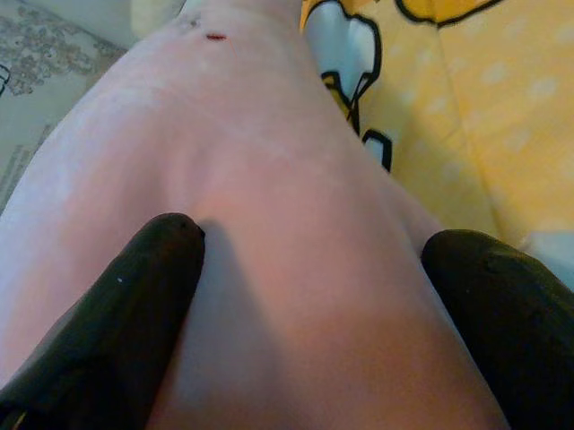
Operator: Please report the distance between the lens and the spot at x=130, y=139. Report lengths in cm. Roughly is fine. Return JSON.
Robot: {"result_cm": 13}
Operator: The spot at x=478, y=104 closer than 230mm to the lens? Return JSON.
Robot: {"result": true}
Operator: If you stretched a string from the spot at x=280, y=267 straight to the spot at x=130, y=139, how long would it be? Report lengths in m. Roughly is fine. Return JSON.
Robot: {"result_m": 0.07}
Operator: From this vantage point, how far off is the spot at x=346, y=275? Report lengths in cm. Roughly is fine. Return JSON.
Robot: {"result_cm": 8}
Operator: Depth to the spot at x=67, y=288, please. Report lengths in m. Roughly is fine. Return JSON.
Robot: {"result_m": 0.10}
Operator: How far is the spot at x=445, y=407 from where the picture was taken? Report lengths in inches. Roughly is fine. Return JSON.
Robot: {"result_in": 3}
